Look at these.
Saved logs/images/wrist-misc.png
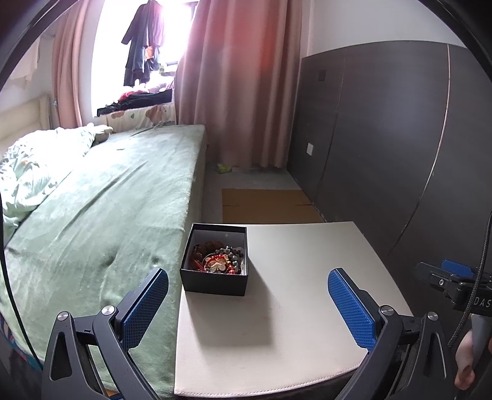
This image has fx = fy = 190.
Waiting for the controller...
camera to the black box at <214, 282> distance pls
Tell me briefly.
Close to 26.6 centimetres.
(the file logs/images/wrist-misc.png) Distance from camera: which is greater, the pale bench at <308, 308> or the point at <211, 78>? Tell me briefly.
The point at <211, 78> lies farther out.
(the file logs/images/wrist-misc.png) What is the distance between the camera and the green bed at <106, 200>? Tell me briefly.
It's 49.5 centimetres away.
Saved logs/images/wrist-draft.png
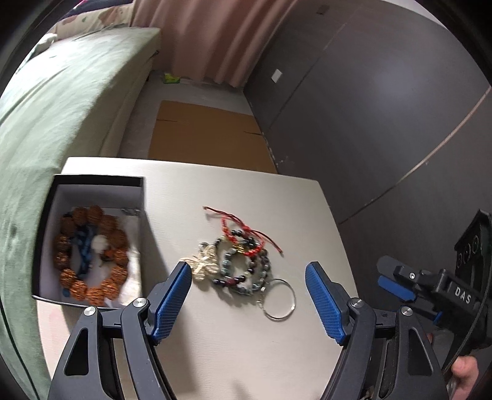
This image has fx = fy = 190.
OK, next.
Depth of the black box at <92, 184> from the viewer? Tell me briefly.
About 13.2 centimetres from the camera.
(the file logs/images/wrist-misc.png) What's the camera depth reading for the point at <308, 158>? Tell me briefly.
Its depth is about 145.0 centimetres.
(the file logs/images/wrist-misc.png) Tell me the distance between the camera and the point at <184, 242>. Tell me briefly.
The point at <184, 242> sits about 41.7 centimetres away.
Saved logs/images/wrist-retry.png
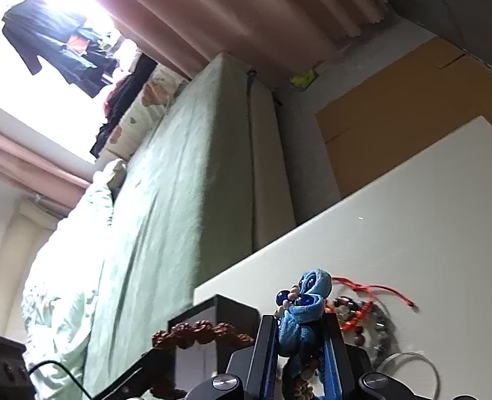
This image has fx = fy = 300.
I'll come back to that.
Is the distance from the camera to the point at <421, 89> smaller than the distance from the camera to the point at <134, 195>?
Yes.
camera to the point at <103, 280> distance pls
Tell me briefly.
Estimated at 104.5 centimetres.
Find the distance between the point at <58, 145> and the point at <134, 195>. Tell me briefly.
My estimate is 120.6 centimetres.
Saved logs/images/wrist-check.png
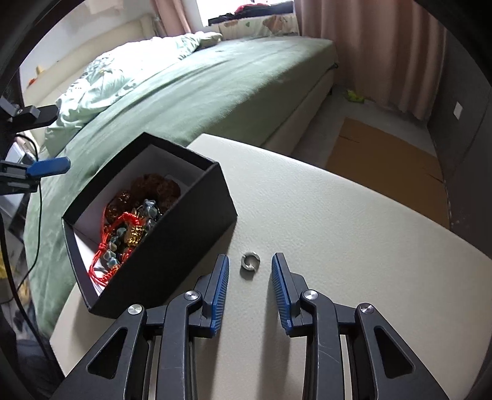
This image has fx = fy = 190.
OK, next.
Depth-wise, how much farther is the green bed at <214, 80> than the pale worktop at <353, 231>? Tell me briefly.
The green bed at <214, 80> is 24.8 centimetres farther back.
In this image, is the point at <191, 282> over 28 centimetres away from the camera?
No.
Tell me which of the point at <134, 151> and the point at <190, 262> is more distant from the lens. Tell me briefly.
I think the point at <134, 151>.
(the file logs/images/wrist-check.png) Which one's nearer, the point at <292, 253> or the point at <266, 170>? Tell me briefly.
The point at <292, 253>, I think.
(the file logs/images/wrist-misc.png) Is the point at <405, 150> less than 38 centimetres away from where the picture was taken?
No.
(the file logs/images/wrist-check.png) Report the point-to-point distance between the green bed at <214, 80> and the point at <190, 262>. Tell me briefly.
~43.6 centimetres
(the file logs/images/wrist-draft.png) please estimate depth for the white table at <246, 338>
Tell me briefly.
Estimated at 17.0 centimetres.
